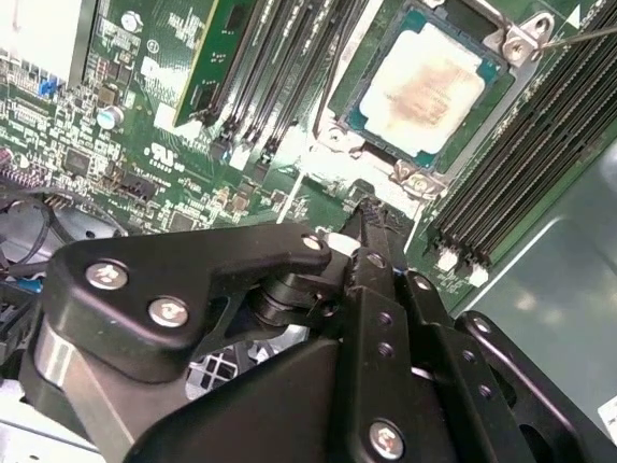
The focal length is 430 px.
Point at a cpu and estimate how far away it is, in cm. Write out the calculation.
Position in the image: (420, 89)
Edges: (382, 65), (462, 120)
Apparent size = √((462 - 382)² + (120 - 65)²) = 97 px
True size ≈ 4.3 cm
Distance from the camera = focal length · true size / apparent size = 430 · 4.3 / 97 = 19.1 cm
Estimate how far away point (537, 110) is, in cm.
18.7
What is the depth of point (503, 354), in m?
0.109
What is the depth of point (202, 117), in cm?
18.4
